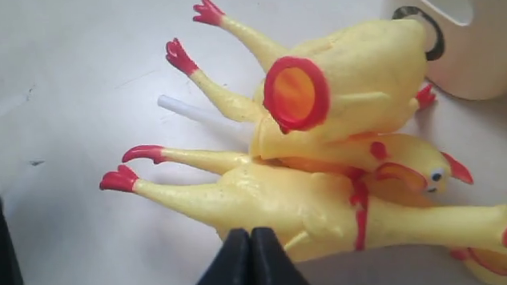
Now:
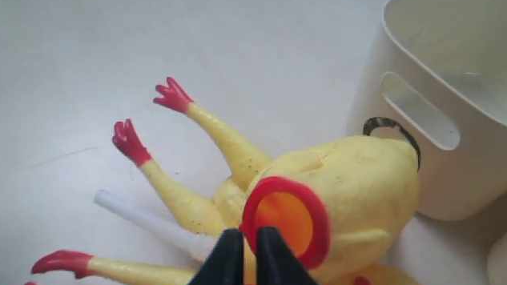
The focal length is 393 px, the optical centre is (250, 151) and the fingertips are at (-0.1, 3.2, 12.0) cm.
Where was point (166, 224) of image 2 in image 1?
[214, 116]
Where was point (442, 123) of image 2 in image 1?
[457, 1]
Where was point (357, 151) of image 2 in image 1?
[362, 31]
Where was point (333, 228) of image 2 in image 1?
[332, 91]
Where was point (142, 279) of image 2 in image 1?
[203, 160]
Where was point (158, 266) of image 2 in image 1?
[215, 151]
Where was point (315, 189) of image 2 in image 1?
[315, 61]
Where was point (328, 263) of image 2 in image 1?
[331, 121]
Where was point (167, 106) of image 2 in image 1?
[204, 22]
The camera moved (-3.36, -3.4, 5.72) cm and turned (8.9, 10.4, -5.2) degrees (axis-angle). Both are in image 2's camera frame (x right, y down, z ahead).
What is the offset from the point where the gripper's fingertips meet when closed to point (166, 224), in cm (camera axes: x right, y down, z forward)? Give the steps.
Match in image 1: (214, 116)
Lens distortion: small
With the camera's turn undone = (214, 116) rotated by (-8.9, -10.4, 5.2) degrees = (141, 171)
Shift in y = 171 − 224 = -53 px
Pixels from centre = 171 − 151 = 20 px
Depth = (focal length × move down − pixels from centre × move ahead) / shift = (393 × (-3.4) − 20 × 5.72) / (-53) = (-1336.2 − 114.4) / (-53) = -1450.6 / (-53) = 27.4 cm
Right of the camera = (x − centre x) × depth / focal length = (166 − 250) × 27.4 / 393 = -5.9 cm
Down from the camera = (y − centre y) × depth / focal length = (224 − 151) × 27.4 / 393 = 5.1 cm
From the fingertips = (right, down, depth) − fingertips = (-5.9, 5.1, 27.4) − (-0.1, 3.2, 12.0) = (-5.8, 1.9, 15.4) cm
Between the fingers? no
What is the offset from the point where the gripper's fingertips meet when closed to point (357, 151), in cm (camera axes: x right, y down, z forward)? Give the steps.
Match in image 1: (362, 31)
Lens distortion: small
With the camera's turn undone = (362, 31) rotated by (-8.9, -10.4, 5.2) degrees = (292, 105)
Shift in x = 292 − 357 = -65 px
Pixels from centre = 292 − 250 = 42 px
Depth = (focal length × move right − pixels from centre × move ahead) / shift = (393 × (-3.36) − 42 × 5.72) / (-65) = (-1320.48 − 240.24) / (-65) = -1560.72 / (-65) = 24.0 cm
Right of the camera = (x − centre x) × depth / focal length = (357 − 250) × 24.0 / 393 = 6.5 cm
Down from the camera = (y − centre y) × depth / focal length = (151 − 151) × 24.0 / 393 = 0.0 cm
From the fingertips = (right, down, depth) − fingertips = (6.5, 0.0, 24.0) − (-0.1, 3.2, 12.0) = (6.6, -3.2, 12.0) cm
Between the fingers? no
